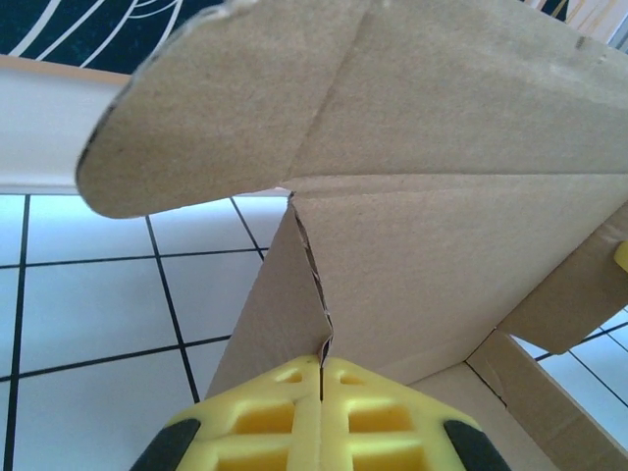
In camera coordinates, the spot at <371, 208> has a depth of 111 mm.
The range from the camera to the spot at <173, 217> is 402 mm.
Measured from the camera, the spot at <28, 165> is 380 mm away.
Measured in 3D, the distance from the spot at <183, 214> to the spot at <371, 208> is 338 mm.
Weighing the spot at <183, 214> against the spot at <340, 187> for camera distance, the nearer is the spot at <340, 187>.
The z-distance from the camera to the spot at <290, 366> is 85 mm.
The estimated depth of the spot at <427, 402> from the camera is 70 mm.
